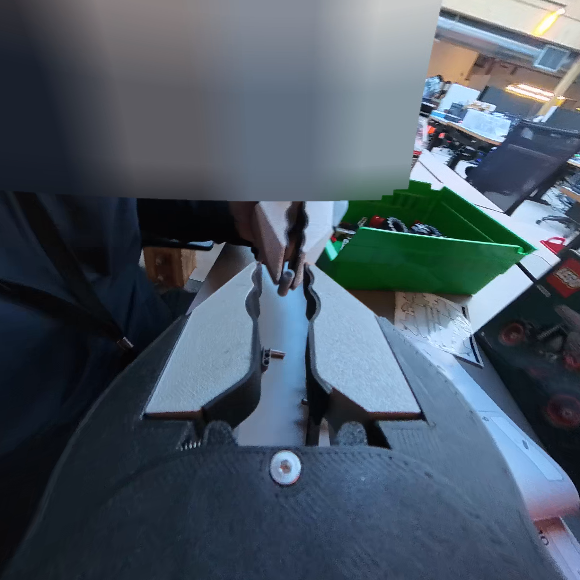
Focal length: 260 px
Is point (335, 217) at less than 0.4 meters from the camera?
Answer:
Yes.
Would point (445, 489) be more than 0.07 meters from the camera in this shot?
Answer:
No.
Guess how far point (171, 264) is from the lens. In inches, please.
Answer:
About 46.9 inches.
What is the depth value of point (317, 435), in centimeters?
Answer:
About 20.8 centimeters.
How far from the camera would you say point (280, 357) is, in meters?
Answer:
About 0.259 meters.
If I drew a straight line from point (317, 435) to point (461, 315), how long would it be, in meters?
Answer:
About 0.300 meters.
